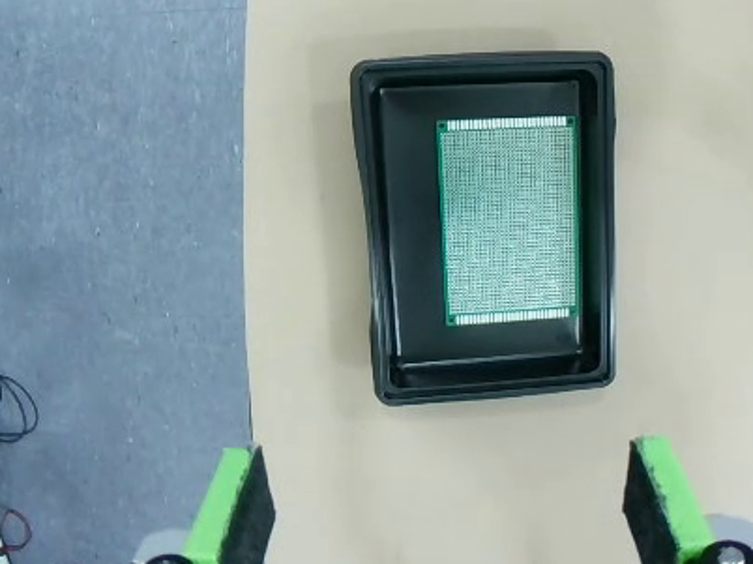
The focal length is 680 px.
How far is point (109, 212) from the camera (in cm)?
122.3
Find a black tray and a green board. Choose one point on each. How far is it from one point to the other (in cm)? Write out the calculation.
Black tray: pixel (429, 358), depth ≈ 40.0 cm
Green board: pixel (508, 171), depth ≈ 38.1 cm
Offset across the image ≈ 11.9 cm
Depth offset = 40.0 - 38.1 = 1.9 cm
Total distance = √(offset across the image² + depth offset²) = √(11.9² + 1.9²) = 12.1 cm
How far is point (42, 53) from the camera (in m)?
1.145
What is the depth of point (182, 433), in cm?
132.9
